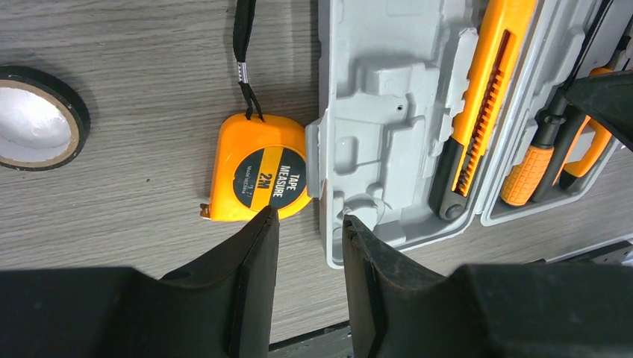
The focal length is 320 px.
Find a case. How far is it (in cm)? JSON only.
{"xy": [398, 44], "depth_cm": 16.9}
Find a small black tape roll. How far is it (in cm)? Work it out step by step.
Location: (25, 152)
Endpoints: (45, 73), (45, 169)
Span in pixels = 169 - 73 = 96 px
Real span ≈ 4.1 cm
Distance from the camera = focal length * real span / span in pixels = 320 * 4.1 / 96 = 13.7 cm
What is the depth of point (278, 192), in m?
0.18
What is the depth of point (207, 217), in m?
0.19
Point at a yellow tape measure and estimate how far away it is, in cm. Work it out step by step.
Location: (260, 154)
Endpoints: (215, 167), (304, 167)
Span in pixels = 304 - 215 = 89 px
Real span ≈ 4.7 cm
Distance from the camera = focal length * real span / span in pixels = 320 * 4.7 / 89 = 16.9 cm
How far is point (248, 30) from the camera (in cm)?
14.2
